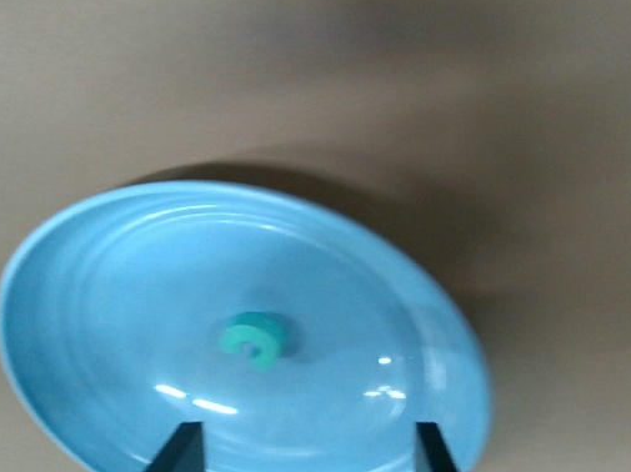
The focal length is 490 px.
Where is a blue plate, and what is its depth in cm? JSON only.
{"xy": [86, 316], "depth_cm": 20.4}
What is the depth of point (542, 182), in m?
0.157
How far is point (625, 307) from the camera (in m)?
0.179
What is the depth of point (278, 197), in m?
0.144
